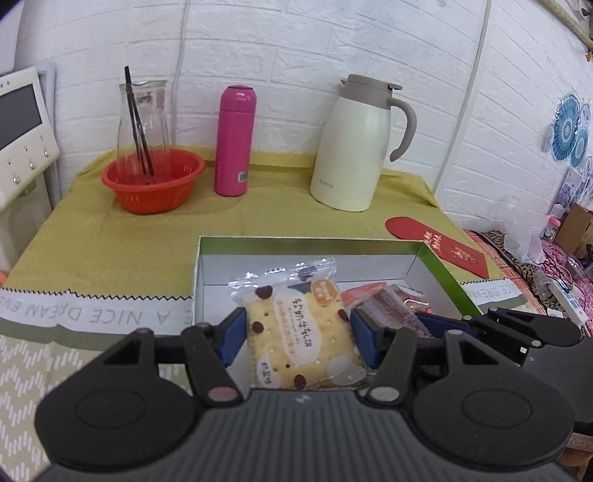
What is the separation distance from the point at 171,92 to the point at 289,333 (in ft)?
1.65

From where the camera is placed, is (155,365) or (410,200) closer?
(155,365)

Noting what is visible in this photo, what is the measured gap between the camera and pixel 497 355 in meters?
0.07

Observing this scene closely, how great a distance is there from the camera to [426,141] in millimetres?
612

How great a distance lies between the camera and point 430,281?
1.071 ft

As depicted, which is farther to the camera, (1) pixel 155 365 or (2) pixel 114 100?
(2) pixel 114 100

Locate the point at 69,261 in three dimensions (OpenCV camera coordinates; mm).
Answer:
(-315, 20, 267)

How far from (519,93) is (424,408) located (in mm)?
956

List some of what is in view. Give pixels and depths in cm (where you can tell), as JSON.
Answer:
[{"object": "red basket", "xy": [152, 182]}, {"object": "red envelope", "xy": [437, 245]}, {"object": "clear-wrapped cracker packet", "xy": [297, 326]}, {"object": "green snack box", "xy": [443, 271], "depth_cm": 30.7}, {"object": "pink bottle", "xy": [234, 141], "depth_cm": 43.3}, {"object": "white thermos jug", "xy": [356, 145], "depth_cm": 46.2}]

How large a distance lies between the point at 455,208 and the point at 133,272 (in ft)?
2.78

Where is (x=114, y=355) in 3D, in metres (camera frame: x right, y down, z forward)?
(-0.061, 0.035, 0.068)

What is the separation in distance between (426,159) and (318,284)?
0.62 m

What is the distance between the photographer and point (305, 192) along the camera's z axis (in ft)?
1.83

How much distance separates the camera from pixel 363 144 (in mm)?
460

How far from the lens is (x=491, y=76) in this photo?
514 millimetres

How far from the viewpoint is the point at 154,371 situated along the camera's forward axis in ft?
0.21

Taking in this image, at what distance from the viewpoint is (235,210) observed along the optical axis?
1.479ft

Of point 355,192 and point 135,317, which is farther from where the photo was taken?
point 355,192
